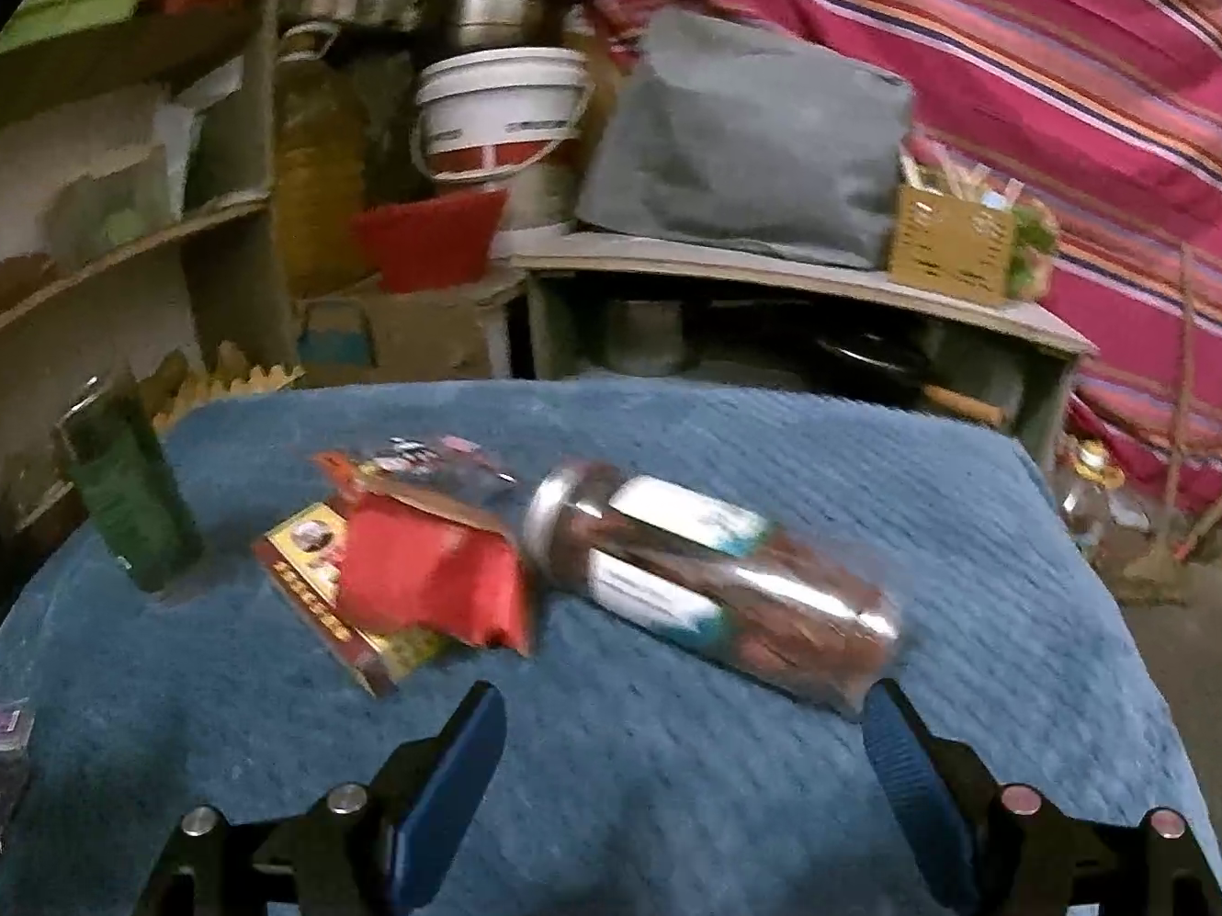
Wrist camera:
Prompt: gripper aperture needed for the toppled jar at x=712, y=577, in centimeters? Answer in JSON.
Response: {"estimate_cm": 5.5}

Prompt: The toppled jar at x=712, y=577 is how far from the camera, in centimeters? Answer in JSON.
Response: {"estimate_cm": 19.5}

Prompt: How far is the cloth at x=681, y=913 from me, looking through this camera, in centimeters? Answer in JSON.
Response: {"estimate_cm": 13.8}

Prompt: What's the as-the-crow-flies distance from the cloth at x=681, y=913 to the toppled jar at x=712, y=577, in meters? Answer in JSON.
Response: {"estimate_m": 0.112}

